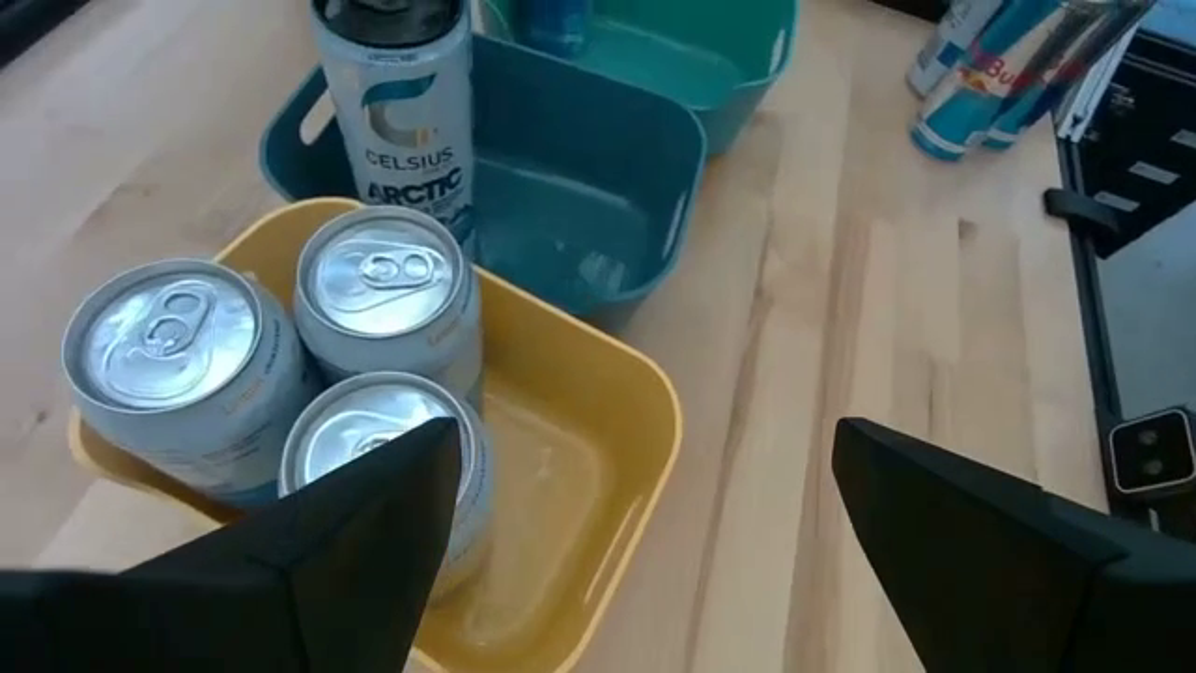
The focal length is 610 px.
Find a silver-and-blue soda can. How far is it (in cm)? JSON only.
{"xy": [957, 40], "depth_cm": 46.3}
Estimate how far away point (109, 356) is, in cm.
18.1
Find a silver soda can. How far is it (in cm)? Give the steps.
Pixel: (387, 292)
Edge pixels: (294, 309), (479, 309)
Span in the image = 479 - 294 = 185 px
Real span ≈ 6.1 cm
Depth = focal length * real span / span in the image = 610 * 6.1 / 185 = 20.1 cm
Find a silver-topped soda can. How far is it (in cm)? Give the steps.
Pixel: (184, 357)
Edge pixels: (147, 460), (240, 275)
Span in the image = sqrt((240 - 147)^2 + (460 - 275)^2) = 207 px
Real span ≈ 6.4 cm
Depth = focal length * real span / span in the image = 610 * 6.4 / 207 = 18.9 cm
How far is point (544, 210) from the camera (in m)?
0.384
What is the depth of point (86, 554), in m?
0.259
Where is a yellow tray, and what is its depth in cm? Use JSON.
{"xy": [583, 410], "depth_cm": 30.1}
